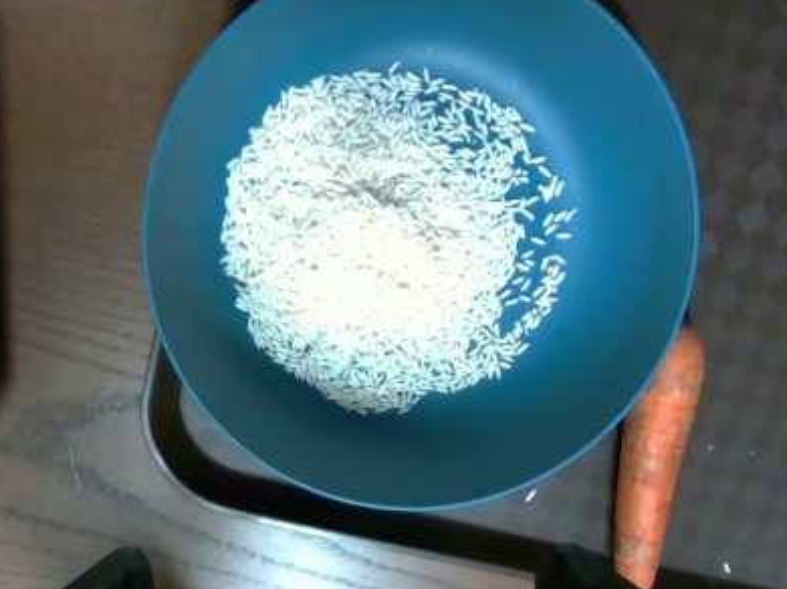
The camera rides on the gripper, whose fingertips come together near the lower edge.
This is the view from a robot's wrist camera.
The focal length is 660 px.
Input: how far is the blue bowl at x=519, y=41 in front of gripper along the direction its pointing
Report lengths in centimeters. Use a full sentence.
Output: In the gripper's forward direction, the gap from the tips to the blue bowl at x=519, y=41 measures 20.7 centimeters.
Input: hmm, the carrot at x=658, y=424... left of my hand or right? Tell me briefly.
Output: The carrot at x=658, y=424 is positioned to the gripper's right.
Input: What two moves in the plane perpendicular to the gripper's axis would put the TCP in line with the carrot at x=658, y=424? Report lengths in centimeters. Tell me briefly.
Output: Shift 13.3 centimeters to the right and 8.1 centimeters down.
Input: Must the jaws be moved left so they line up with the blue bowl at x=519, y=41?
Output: No.
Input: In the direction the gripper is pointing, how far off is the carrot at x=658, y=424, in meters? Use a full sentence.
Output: The remaining forward travel before the fingers are even with the carrot at x=658, y=424 is 0.167 meters.
